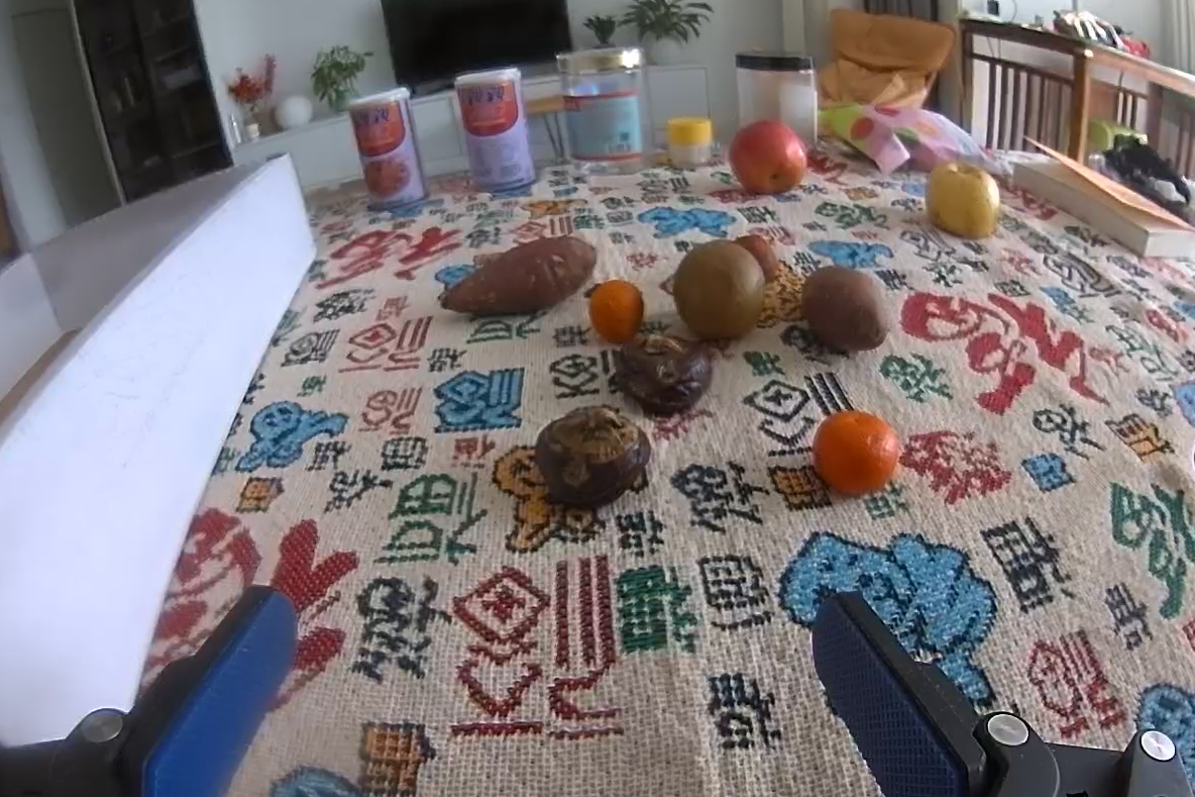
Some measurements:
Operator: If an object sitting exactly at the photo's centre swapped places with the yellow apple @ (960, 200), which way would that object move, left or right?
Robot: Right
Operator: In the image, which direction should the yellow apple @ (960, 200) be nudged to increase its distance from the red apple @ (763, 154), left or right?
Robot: Right
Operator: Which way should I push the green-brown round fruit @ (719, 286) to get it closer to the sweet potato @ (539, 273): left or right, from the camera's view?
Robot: Left
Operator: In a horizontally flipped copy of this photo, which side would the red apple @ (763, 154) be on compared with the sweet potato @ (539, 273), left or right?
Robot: Left
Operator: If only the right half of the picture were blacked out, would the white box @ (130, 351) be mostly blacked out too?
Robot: No
